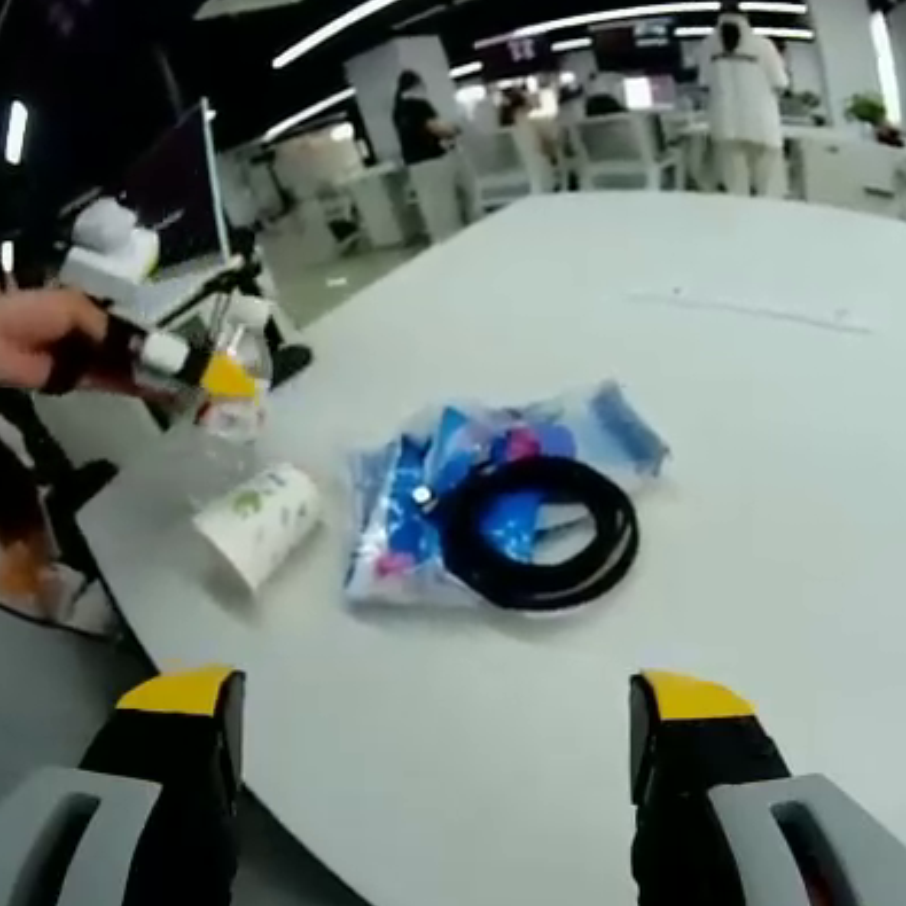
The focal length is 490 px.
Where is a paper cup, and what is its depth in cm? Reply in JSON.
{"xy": [255, 526], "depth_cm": 29.4}
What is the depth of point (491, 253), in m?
0.767
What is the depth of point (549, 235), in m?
0.779
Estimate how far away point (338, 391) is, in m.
0.513
